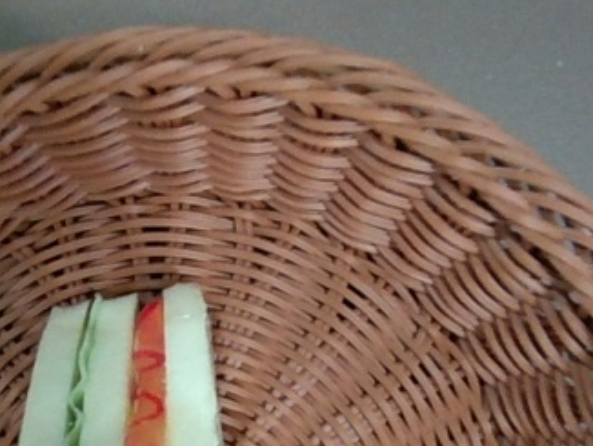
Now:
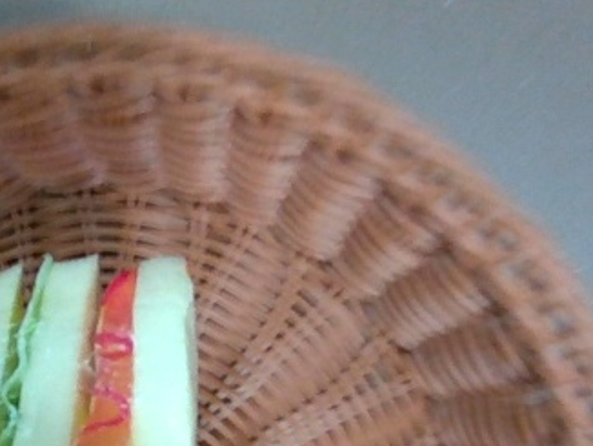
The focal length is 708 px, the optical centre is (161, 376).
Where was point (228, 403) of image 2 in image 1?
[284, 400]
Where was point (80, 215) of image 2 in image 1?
[125, 221]
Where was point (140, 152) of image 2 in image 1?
[188, 152]
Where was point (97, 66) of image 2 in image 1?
[148, 66]
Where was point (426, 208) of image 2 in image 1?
[485, 189]
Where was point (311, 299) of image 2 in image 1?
[361, 291]
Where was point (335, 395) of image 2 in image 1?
[391, 387]
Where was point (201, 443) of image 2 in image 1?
[258, 442]
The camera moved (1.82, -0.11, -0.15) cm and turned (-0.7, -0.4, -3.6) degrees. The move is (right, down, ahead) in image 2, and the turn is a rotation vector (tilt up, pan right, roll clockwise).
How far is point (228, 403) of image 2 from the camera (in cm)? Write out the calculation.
In image 1: (284, 400)
Lens distortion: small
Without the rotation = (284, 400) rotated by (0.7, 0.4, 3.6) degrees = (288, 399)
Parallax in x = 288 - 228 = 60 px
Pixels from centre = 288 - 161 = 127 px
Depth = (focal length · move right - pixels from centre · move ahead) / parallax = (708 · 1.82 - 127 · (-0.15)) / 60 = (1288.56 - (-19.05)) / 60 = 1307.61 / 60 = 21.8 cm
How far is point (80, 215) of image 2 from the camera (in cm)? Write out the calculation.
In image 1: (125, 221)
Lens distortion: small
Without the rotation = (125, 221) rotated by (0.7, 0.4, 3.6) degrees = (140, 210)
Parallax in x = 140 - 80 = 60 px
Pixels from centre = 140 - 161 = -21 px
Depth = (focal length · move right - pixels from centre · move ahead) / parallax = (708 · 1.82 - (-21) · (-0.15)) / 60 = (1288.56 - 3.15) / 60 = 1285.41 / 60 = 21.4 cm
